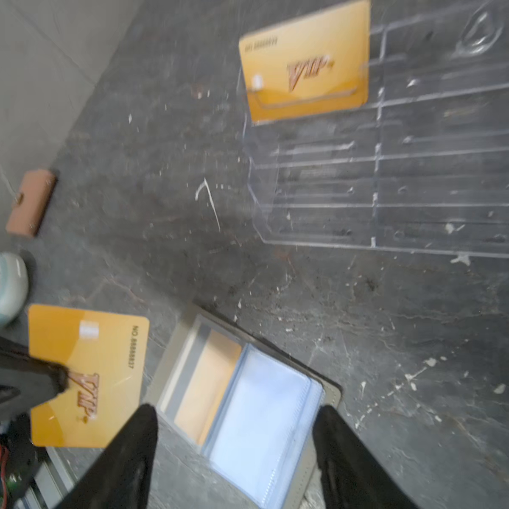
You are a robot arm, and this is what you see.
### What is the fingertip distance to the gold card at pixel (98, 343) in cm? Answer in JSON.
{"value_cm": 8.6}

